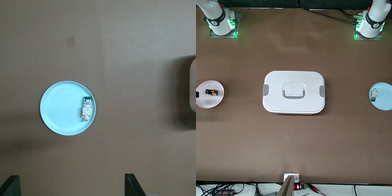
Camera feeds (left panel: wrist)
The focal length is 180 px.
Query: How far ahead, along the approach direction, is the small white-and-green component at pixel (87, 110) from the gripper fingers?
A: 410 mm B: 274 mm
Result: A
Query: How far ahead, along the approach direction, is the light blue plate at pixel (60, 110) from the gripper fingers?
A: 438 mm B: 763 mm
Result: A
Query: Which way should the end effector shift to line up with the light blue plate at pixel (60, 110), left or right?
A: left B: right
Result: A
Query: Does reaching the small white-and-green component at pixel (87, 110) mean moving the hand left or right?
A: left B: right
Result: B
